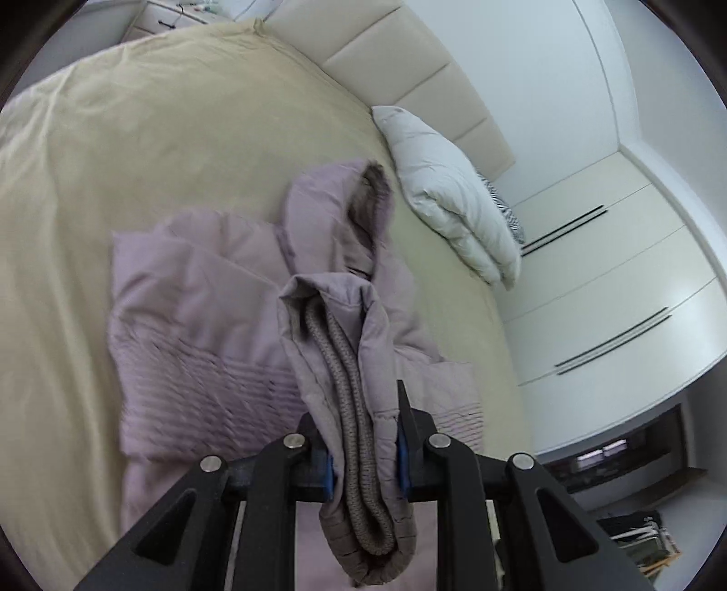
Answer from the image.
depth at the spot at pixel (506, 423):
80 cm.
straight-line distance the spot at pixel (237, 97) to the spot at pixel (514, 360):
196 cm.
the spot at pixel (441, 82) range from camera:
108 cm.
camera-to-spot at pixel (433, 120) distance:
128 cm.
farther target (the spot at pixel (237, 97), the spot at pixel (514, 360)):
The spot at pixel (514, 360).
